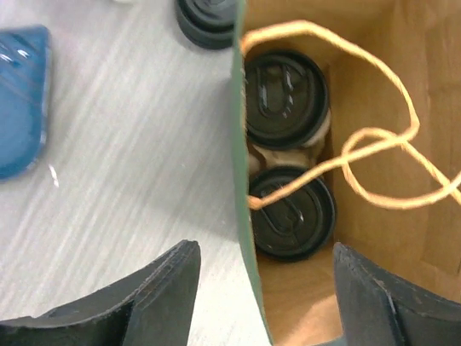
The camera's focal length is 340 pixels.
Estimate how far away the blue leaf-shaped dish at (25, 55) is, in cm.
34.5
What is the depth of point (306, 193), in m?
0.287
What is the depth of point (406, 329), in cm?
7.1
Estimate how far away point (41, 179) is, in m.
0.381
